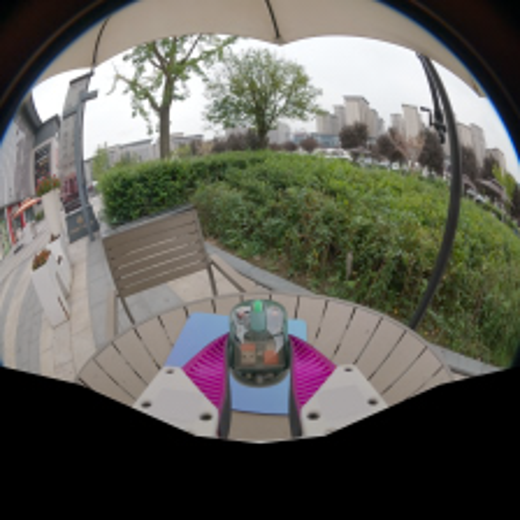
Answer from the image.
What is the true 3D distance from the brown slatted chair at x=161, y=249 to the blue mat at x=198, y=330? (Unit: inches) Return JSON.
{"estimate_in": 22.7}
